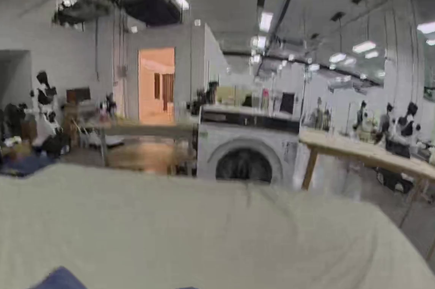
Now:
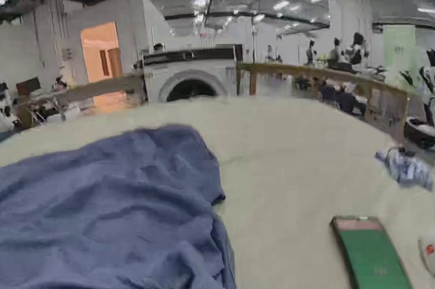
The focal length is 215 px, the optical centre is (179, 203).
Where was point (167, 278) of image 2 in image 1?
out of view
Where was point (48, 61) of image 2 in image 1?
[102, 74]
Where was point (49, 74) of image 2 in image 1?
[101, 88]
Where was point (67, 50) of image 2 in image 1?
[123, 67]
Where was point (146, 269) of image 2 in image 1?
out of view
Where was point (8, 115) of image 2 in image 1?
[51, 121]
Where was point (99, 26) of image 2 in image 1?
[158, 49]
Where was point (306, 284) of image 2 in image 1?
out of view
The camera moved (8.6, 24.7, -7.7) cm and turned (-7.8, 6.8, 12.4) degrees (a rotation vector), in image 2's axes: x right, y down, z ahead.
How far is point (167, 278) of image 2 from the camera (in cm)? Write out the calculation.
Match in image 1: out of view, so can't triangulate
Estimated depth ≈ 15.7 cm
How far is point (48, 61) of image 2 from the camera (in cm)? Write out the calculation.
Match in image 1: (102, 74)
Lens distortion: too large to triangulate
Estimated depth ≈ 434.9 cm
